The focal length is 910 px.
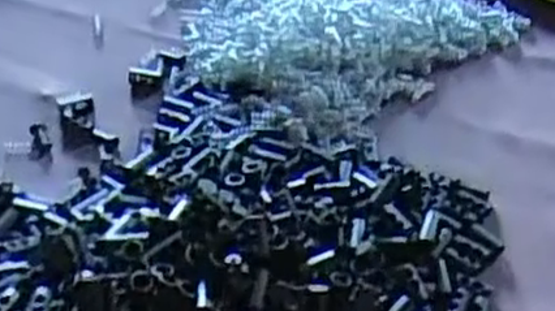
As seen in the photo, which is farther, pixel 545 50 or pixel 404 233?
pixel 545 50

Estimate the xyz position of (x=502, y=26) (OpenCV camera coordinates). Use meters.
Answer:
(0.137, -0.079, 0.540)

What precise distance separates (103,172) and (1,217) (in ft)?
0.17

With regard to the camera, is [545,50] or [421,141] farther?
[545,50]

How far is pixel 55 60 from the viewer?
531mm

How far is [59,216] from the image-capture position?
45.6 centimetres

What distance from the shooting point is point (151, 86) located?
51.8 centimetres

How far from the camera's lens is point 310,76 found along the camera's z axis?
49.6cm

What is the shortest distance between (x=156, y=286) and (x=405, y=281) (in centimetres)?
11.2

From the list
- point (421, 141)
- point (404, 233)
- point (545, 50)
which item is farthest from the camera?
point (545, 50)

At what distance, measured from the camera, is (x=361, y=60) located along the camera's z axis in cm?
51.0

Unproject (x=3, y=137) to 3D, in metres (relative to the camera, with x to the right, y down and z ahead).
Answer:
(-0.142, -0.010, 0.493)

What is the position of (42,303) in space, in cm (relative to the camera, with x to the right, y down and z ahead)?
(-9.4, 6.0, 38.4)

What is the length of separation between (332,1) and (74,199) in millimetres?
187

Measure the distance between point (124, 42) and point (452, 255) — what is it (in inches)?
9.37

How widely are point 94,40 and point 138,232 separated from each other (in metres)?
0.17

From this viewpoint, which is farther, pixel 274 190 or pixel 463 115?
pixel 463 115

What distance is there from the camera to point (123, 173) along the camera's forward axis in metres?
0.47

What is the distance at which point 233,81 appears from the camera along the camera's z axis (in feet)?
1.66

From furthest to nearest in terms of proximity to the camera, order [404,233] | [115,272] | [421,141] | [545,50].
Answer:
[545,50] > [421,141] > [404,233] > [115,272]

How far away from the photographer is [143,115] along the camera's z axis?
1.667 ft

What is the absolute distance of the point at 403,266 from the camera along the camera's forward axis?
42.0 centimetres
